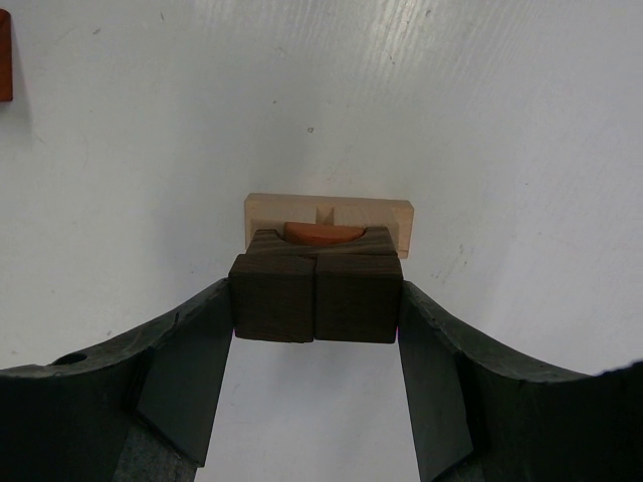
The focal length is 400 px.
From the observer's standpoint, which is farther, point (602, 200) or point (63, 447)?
point (602, 200)

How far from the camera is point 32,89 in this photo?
199 mm

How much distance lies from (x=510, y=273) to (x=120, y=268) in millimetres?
237

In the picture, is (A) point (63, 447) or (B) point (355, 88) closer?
(A) point (63, 447)

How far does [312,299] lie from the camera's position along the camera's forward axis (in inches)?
5.55

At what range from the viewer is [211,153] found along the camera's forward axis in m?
0.211

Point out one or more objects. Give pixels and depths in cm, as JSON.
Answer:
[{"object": "dark block", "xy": [320, 286], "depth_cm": 13.8}, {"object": "white counter", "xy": [482, 121], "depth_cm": 20.4}, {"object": "tan block", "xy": [272, 213], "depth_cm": 18.8}]

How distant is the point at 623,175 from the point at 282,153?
0.612 feet

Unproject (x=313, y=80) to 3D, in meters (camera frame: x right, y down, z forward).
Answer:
(-0.008, -0.079, 0.197)

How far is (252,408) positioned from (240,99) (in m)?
0.207

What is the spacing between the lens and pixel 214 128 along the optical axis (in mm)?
206

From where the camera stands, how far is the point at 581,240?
230 millimetres

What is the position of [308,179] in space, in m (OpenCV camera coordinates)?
(-0.011, -0.033, 0.217)

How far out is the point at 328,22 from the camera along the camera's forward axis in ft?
0.614

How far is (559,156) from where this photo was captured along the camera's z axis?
0.211 metres

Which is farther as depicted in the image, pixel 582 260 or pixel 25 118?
pixel 582 260

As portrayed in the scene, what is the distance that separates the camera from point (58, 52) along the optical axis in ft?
0.632

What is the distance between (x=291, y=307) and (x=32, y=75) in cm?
18.2
